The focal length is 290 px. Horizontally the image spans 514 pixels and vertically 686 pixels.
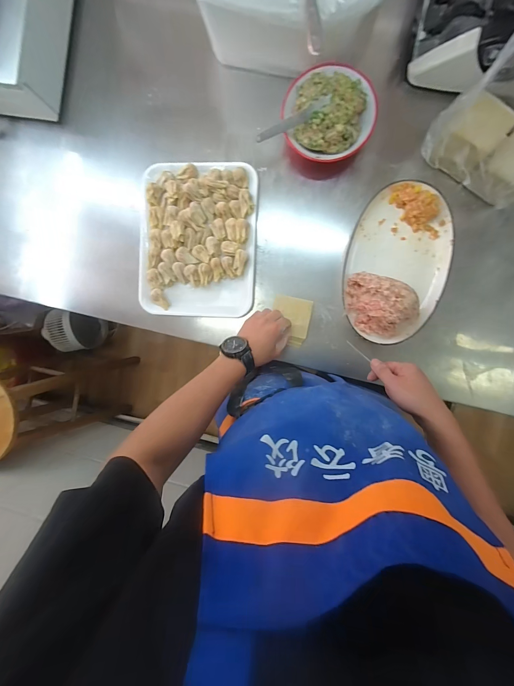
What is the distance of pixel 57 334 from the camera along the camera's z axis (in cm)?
120.6

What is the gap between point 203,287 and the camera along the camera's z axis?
24.71 inches

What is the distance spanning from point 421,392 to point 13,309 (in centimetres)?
171.3

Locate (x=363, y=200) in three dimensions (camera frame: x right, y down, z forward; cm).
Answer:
(21.8, -29.1, 59.0)

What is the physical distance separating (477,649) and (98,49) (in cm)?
109.2

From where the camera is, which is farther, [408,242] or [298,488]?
[408,242]

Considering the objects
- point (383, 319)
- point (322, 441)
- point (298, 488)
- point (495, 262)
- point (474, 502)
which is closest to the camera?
point (298, 488)

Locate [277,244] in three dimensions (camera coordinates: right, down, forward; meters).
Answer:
(0.045, -0.214, 0.625)

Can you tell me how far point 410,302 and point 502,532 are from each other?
0.351m

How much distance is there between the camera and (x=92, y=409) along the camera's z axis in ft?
4.665

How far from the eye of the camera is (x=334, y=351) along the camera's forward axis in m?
0.633

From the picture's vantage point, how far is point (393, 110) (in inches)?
25.25

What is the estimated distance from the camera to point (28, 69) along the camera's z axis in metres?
0.557

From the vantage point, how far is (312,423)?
0.322 metres

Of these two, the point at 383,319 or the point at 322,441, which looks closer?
the point at 322,441

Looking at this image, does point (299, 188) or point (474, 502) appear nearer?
point (474, 502)

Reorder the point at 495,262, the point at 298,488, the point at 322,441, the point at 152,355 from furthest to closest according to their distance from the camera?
the point at 152,355, the point at 495,262, the point at 322,441, the point at 298,488

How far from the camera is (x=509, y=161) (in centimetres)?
47.4

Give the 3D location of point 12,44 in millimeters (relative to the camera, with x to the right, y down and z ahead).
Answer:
(-454, -553, 533)

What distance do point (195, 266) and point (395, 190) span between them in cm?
43.3

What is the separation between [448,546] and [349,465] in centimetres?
11.0

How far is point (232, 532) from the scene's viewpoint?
215mm

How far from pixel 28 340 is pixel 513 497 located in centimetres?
249.7
